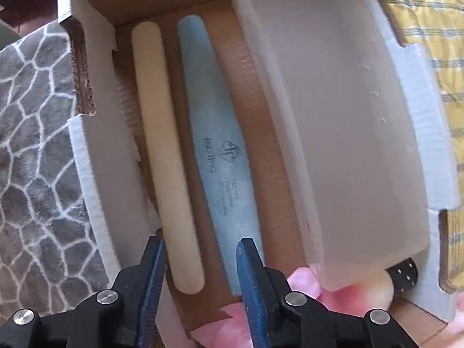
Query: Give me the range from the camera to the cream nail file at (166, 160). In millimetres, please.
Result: approx. 168 mm
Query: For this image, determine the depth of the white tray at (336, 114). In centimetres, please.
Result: approx. 13.0 cm
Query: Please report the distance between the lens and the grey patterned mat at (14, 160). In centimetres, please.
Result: approx. 19.0 cm
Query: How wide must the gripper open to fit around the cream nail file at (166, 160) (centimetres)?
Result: approx. 2.0 cm
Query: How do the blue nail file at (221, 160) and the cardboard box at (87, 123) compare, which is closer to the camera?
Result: the cardboard box
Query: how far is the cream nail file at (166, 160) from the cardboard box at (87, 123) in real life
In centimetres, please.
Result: approx. 5.9 cm
